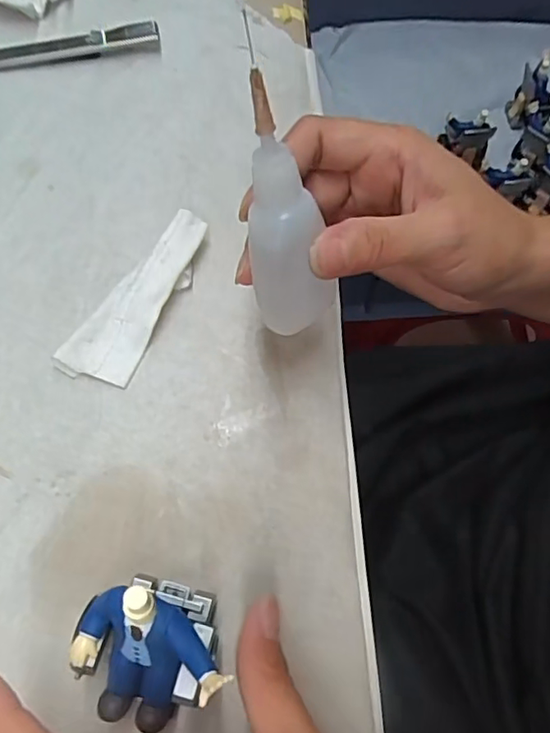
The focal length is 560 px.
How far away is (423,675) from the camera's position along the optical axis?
27.5cm

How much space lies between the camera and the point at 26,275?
275mm

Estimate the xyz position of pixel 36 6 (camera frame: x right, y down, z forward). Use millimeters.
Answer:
(-139, -205, 352)

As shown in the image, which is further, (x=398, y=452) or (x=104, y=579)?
(x=398, y=452)

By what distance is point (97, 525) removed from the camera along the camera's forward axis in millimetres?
221

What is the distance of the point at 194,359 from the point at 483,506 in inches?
7.42

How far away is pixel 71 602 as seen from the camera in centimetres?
20.6

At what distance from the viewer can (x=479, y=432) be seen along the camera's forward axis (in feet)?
1.114

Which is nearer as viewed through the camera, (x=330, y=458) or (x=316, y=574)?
(x=316, y=574)

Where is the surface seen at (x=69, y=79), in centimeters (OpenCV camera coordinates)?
(-11.6, -15.7, 33.3)

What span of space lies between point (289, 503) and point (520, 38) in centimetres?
72.6

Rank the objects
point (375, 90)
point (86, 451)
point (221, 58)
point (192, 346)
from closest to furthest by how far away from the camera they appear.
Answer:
point (86, 451) → point (192, 346) → point (221, 58) → point (375, 90)

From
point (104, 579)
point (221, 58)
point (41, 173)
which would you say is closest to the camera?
point (104, 579)

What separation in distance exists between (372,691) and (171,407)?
141mm

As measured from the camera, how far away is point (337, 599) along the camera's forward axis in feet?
0.686

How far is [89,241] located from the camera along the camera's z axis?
0.285 meters

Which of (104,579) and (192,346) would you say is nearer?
(104,579)

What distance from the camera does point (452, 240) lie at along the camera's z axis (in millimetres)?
216

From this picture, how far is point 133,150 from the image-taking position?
1.021 feet

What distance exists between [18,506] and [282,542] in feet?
0.365

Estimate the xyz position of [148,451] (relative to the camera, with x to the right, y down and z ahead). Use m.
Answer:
(-0.055, 0.037, 0.235)

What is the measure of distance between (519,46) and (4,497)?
775mm

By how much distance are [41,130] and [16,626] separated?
25.5 centimetres
